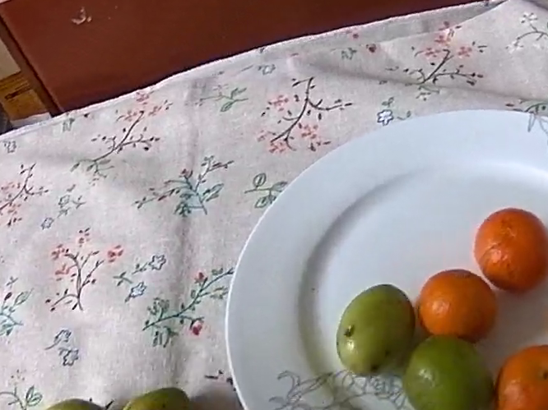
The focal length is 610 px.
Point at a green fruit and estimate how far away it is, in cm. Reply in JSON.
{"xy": [373, 340], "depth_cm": 21.5}
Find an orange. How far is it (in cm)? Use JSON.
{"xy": [542, 381], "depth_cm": 17.6}
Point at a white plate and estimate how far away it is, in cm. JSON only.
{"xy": [392, 207], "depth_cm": 27.4}
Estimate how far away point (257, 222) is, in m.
0.307
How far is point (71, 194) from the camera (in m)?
0.381
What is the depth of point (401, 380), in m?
0.223
